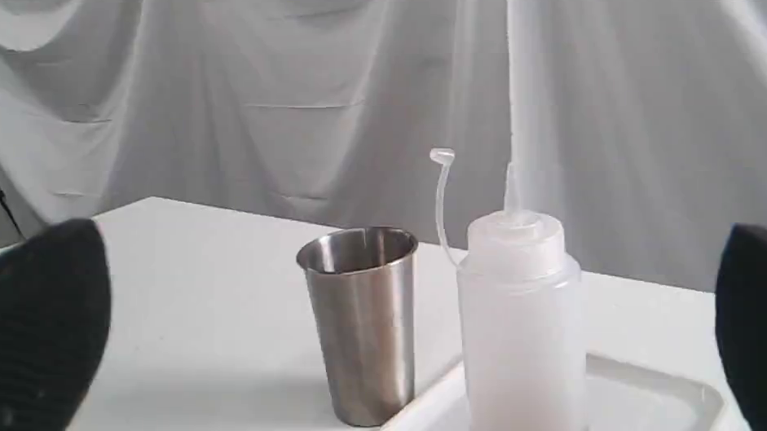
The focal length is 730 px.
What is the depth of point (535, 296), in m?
0.384
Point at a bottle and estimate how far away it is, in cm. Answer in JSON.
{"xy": [518, 273], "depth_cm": 38.4}
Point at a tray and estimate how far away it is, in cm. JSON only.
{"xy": [641, 399], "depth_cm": 54.6}
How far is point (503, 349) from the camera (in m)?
0.384
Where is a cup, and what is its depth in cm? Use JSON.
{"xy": [355, 299], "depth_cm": 47.9}
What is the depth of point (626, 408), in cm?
53.7
